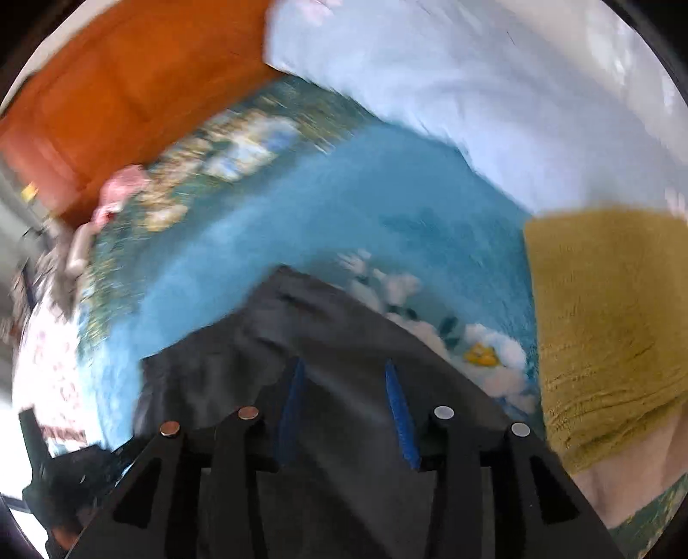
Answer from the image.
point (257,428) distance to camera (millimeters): 67
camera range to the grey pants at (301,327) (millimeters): 236
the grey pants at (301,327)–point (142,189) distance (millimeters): 643
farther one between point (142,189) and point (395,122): point (142,189)
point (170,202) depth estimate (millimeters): 434
